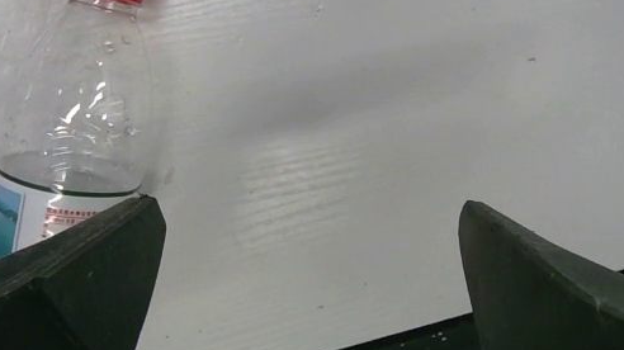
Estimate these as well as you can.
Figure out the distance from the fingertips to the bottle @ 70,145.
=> 15.9 centimeters
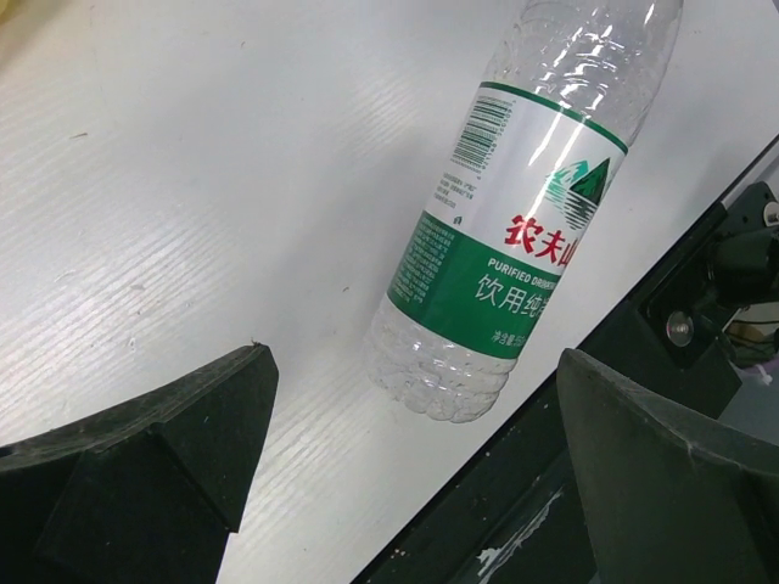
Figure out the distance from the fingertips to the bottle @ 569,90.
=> 10.7 centimeters
